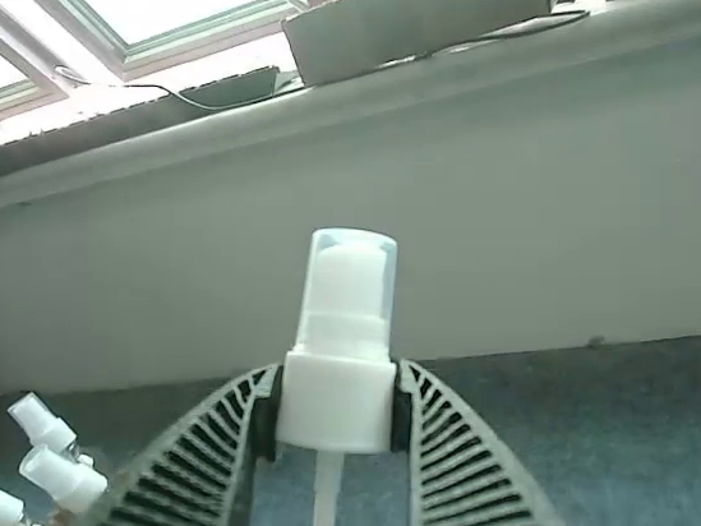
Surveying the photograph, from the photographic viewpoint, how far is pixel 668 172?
16.25 inches

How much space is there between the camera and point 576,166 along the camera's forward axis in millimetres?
428

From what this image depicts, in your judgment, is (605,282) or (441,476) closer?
(441,476)

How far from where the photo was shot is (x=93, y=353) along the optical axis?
668mm

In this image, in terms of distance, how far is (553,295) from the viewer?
1.565 feet

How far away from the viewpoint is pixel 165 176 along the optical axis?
0.533 meters

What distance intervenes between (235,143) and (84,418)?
0.374 m

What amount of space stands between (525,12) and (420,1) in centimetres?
6.8

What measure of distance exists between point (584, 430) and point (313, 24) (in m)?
0.343

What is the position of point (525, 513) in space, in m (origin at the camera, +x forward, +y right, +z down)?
(0.085, 0.026, 0.037)

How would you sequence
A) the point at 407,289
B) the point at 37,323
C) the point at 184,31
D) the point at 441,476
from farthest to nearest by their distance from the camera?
the point at 184,31
the point at 37,323
the point at 407,289
the point at 441,476

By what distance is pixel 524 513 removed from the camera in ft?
0.279

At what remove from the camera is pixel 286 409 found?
0.392 feet

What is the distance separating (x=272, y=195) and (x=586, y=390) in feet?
0.990

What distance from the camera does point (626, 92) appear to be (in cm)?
39.8

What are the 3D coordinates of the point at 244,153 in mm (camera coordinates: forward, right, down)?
(500, -92, -95)

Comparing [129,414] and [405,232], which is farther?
[129,414]

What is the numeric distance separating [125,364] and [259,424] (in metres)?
0.607

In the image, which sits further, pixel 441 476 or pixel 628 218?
pixel 628 218

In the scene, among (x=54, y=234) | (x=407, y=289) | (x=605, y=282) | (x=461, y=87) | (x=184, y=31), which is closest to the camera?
(x=461, y=87)

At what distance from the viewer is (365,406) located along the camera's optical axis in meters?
0.119

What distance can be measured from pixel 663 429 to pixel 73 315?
1.925 feet

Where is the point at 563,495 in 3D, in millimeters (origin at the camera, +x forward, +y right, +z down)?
(358, 132, 144)
